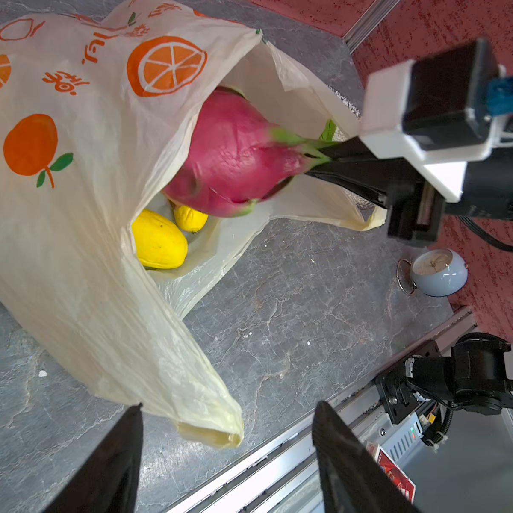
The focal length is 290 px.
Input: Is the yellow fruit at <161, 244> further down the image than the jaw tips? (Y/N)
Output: N.
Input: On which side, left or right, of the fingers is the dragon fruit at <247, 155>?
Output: right
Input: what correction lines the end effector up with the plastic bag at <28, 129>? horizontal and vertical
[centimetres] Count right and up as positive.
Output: -11.8, 7.3
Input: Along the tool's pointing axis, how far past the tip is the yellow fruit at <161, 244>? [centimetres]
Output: 21.1
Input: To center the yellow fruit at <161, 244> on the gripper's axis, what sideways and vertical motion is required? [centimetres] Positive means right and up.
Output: -6.9, -4.0
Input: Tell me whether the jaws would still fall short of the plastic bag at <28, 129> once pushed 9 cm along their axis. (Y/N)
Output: Y.
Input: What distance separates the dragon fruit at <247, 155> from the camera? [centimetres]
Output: 19.6
